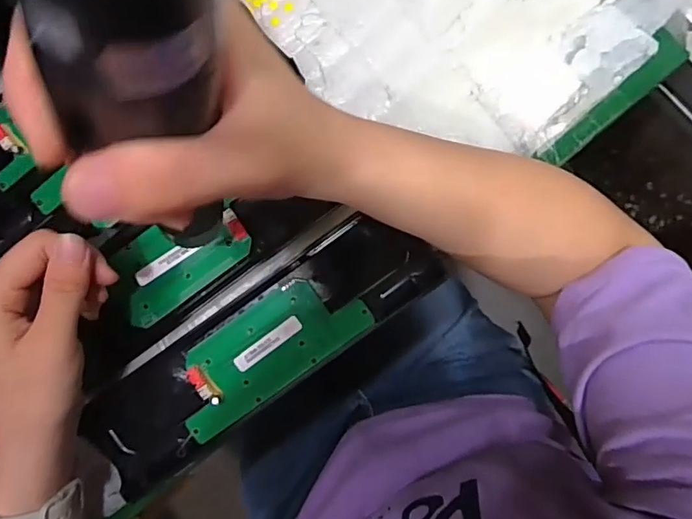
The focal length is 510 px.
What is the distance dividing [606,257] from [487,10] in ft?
0.600

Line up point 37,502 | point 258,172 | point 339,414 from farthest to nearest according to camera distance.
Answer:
point 339,414, point 37,502, point 258,172

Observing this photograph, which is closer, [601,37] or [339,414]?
[601,37]

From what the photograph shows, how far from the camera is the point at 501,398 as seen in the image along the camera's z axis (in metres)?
0.463

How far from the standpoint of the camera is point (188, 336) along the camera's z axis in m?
0.336

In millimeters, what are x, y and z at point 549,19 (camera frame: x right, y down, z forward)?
(133, -158, 342)

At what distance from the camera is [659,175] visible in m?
0.908

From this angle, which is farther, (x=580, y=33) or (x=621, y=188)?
(x=621, y=188)

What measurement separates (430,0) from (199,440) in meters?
0.330

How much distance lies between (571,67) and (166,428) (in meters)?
0.353

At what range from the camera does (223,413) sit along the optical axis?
1.079 feet

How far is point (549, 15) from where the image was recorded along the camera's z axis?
34.2 cm

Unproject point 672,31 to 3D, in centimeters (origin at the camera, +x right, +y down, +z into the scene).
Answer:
(21.9, -15.3, 35.2)

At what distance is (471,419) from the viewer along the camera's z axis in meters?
0.436

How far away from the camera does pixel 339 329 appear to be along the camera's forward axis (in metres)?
0.331

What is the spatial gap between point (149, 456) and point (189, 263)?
12.5 centimetres

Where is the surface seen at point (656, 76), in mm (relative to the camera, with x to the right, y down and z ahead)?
(209, -124, 354)

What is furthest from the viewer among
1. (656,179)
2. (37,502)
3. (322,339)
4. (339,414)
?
(656,179)

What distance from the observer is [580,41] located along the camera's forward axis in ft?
1.114

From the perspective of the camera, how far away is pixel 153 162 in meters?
0.129

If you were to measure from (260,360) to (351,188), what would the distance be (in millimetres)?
168

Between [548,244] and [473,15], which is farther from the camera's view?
[473,15]

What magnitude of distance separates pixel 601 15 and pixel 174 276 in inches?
13.12
